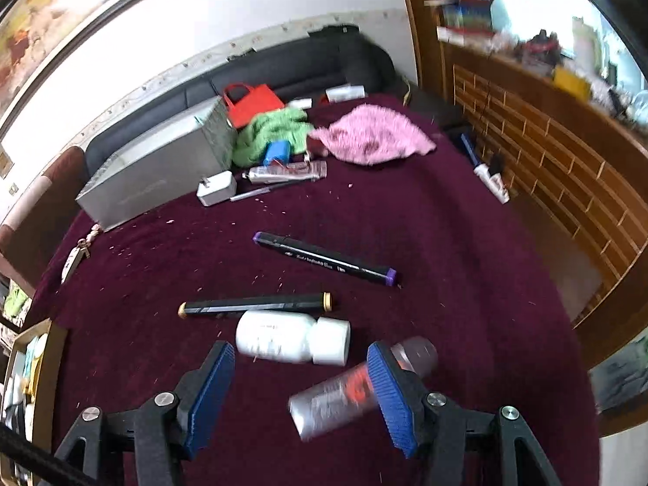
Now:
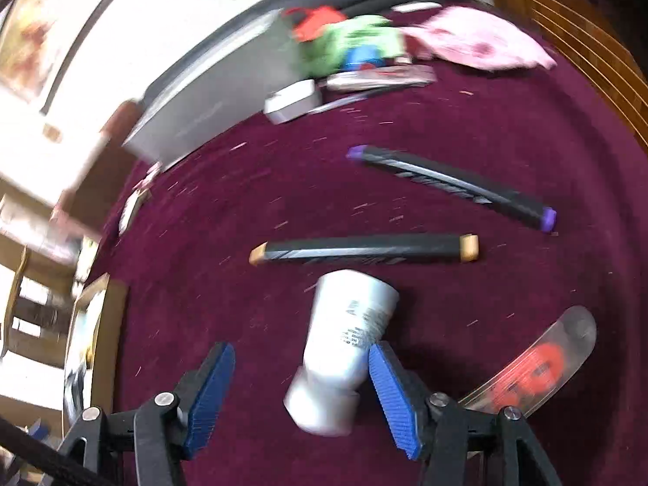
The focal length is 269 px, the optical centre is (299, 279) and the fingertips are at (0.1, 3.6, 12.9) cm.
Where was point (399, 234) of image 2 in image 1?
[280, 295]
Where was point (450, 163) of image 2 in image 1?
[325, 244]
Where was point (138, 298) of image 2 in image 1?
[78, 342]
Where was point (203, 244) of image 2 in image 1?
[137, 300]
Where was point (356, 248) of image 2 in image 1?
[250, 305]
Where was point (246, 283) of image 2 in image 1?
[170, 333]
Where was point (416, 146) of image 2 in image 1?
[303, 231]
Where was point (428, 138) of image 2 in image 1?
[313, 224]
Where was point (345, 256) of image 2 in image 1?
[243, 311]
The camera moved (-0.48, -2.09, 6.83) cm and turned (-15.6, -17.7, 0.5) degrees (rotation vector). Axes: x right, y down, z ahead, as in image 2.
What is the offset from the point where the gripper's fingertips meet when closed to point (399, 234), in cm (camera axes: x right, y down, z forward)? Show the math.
Same point in image 1: (280, 295)
Lens distortion: too large to triangulate
Depth ~ 14.1 cm
Right of the camera ~ 5.6 cm
Down from the camera ~ -2.5 cm
Offset = (right, down, depth) - fingertips = (5.6, -2.5, 14.1) - (0.1, 3.6, 12.9) = (5.5, -6.1, 1.2) cm
Between the fingers? no
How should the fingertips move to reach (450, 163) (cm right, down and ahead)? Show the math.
Same point in image 1: (325, 244)
Lens distortion: too large to triangulate
Depth ~ 14.7 cm
Right of the camera ~ 10.1 cm
Down from the camera ~ -7.8 cm
Offset = (right, down, depth) - fingertips = (10.1, -7.8, 14.7) - (0.1, 3.6, 12.9) = (10.0, -11.4, 1.8) cm
Between the fingers? no
